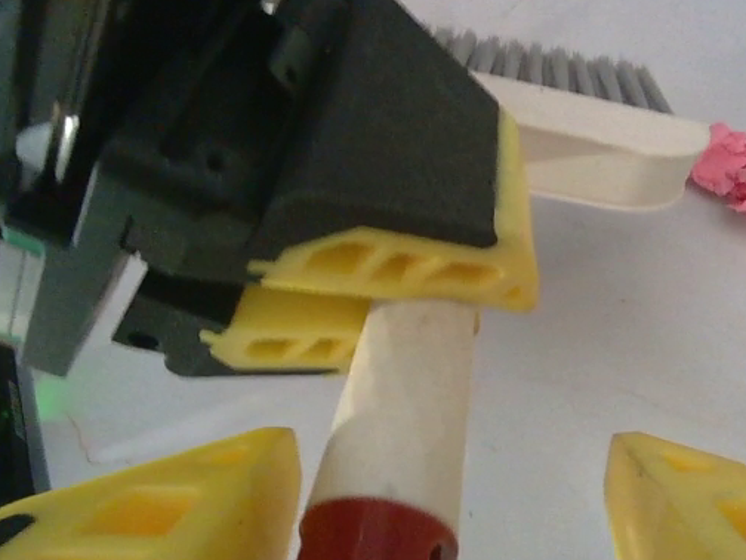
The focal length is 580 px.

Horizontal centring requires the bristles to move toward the left.
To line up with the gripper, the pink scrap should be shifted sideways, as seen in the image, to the left.
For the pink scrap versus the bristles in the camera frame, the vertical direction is down.
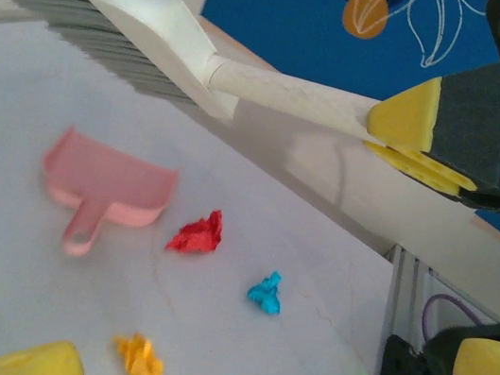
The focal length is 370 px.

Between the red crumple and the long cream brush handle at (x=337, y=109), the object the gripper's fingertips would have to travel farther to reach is the red crumple.
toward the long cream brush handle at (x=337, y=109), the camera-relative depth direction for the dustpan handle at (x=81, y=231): closer
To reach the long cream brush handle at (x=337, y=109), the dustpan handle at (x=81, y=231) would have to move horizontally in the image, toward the right.
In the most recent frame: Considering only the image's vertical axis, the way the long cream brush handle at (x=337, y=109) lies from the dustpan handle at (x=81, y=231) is up.
